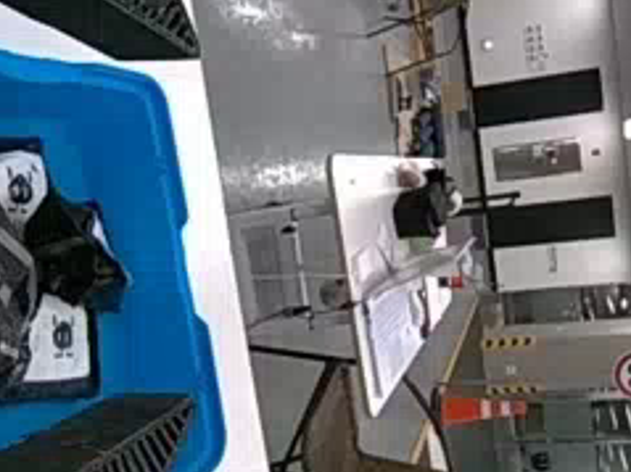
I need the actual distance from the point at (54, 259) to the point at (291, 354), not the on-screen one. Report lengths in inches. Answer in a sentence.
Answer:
The point at (54, 259) and the point at (291, 354) are 63.0 in apart.
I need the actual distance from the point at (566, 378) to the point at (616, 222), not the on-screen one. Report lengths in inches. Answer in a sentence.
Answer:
The point at (566, 378) and the point at (616, 222) are 117.1 in apart.
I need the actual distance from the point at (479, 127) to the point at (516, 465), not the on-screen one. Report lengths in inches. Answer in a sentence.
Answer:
The point at (479, 127) and the point at (516, 465) are 230.1 in apart.
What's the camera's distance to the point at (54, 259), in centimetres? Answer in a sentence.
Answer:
In camera coordinates, the point at (54, 259) has a depth of 40.6 cm.
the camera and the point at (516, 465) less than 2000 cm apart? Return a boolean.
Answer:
true
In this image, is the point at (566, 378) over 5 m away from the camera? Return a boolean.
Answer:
true
